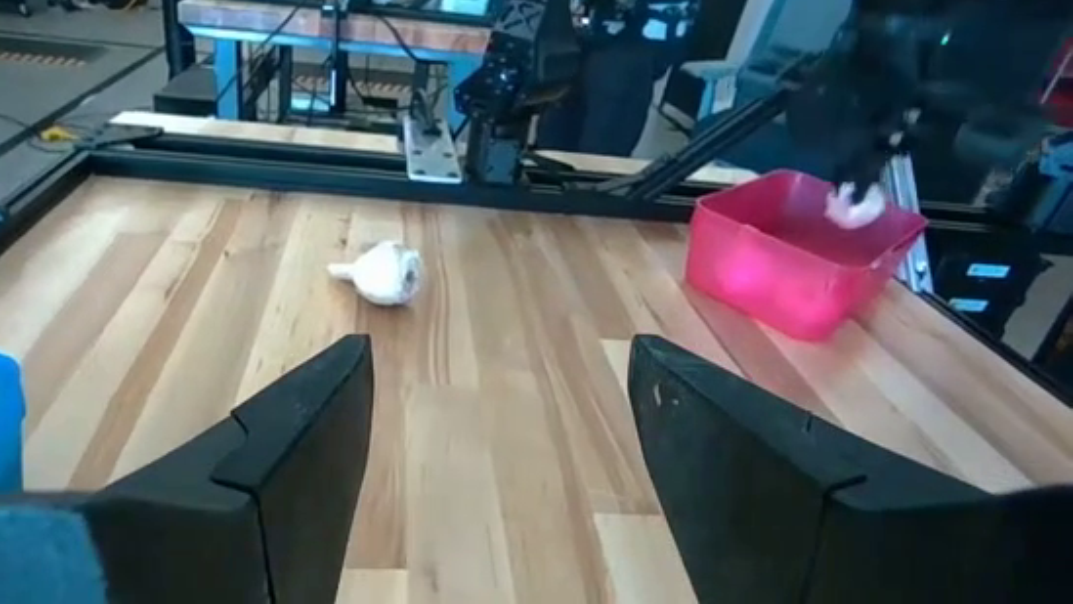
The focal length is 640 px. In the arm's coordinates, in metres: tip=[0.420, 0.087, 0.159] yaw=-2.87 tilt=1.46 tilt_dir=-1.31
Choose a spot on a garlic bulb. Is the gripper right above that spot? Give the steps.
Garlic bulb: at (384, 272)
Going straight down, the gripper lands: below the image
Gap right in the image ≈ -0.043 m
Gap up in the image ≈ 0.275 m
Image right, in the arm's axes = (cos(yaw), sin(yaw)) = (cos(-2.87), sin(-2.87)) = (-0.963, -0.268)
Image up, in the arm's axes = (-sin(yaw), cos(yaw)) = (0.268, -0.963)
Move = gap right · image right + gap up · image up = -0.043 · (-0.963, -0.268) + 0.275 · (0.268, -0.963) = (0.115, -0.253) m
Goal = tip + move = (0.420, 0.087) + (0.115, -0.253) = (0.535, -0.166) m
Length of the move = √(0.115² + (-0.253)²) = 0.278 m
Lined up (within 0.02 m)? 0.278 ≥ 0.02, so no
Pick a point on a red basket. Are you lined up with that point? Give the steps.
Red basket: at (796, 270)
Going straight down, the gripper lands: below the image
Gap right in the image ≈ 0.239 m
Gap up in the image ≈ 0.297 m
Image right, in the arm's axes = (cos(yaw), sin(yaw)) = (cos(-2.87), sin(-2.87)) = (-0.963, -0.268)
Image up, in the arm's axes = (-sin(yaw), cos(yaw)) = (0.268, -0.963)
Move = gap right · image right + gap up · image up = 0.239 · (-0.963, -0.268) + 0.297 · (0.268, -0.963) = (-0.151, -0.350) m
Goal = tip + move = (0.420, 0.087) + (-0.151, -0.350) = (0.269, -0.263) m
Length of the move = √((-0.151)² + (-0.350)²) = 0.381 m
Lined up (within 0.02 m)? 0.381 ≥ 0.02, so no
